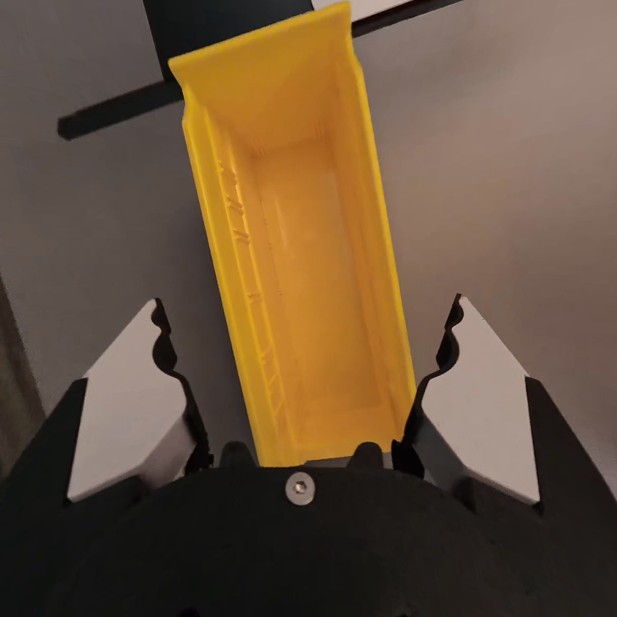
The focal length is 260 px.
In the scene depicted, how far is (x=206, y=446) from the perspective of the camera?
1.009ft

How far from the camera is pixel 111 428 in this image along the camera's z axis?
0.065 m

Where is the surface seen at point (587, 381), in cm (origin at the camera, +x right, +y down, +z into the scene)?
(28.1, 7.3, 26.1)

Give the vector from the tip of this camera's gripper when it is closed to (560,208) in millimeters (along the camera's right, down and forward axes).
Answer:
(242, -82, 94)

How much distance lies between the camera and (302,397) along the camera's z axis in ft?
0.873

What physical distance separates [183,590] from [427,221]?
0.294 meters

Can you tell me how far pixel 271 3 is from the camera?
0.842 feet

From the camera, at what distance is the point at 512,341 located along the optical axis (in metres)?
0.265

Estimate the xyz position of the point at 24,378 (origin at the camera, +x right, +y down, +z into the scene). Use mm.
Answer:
(-1327, 325, 1210)

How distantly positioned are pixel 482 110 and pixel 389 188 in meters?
0.107

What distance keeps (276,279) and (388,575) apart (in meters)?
0.235

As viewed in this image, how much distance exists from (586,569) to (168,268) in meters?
0.339

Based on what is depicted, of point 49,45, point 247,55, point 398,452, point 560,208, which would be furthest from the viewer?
point 49,45

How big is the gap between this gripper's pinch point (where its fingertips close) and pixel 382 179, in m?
0.177

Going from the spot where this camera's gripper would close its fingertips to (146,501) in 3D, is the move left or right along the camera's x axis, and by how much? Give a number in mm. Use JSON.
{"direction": "left", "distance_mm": 30}

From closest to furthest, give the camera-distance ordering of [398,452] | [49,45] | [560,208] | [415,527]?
[415,527] → [398,452] → [560,208] → [49,45]

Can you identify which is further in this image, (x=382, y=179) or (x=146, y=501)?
(x=382, y=179)

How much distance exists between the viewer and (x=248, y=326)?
0.603 feet

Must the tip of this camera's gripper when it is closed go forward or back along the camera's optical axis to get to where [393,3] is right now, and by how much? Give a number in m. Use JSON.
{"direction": "forward", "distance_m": 0.089}

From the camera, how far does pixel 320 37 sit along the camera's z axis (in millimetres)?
150

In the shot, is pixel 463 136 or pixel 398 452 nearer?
pixel 398 452

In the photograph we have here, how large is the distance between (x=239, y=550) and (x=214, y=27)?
0.404m

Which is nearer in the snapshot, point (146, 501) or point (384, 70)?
point (146, 501)

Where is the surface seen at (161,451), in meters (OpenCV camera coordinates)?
(-0.035, 0.034, 0.061)

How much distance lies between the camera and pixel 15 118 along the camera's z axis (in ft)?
0.977

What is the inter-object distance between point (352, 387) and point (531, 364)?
185 millimetres

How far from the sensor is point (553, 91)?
23.8cm
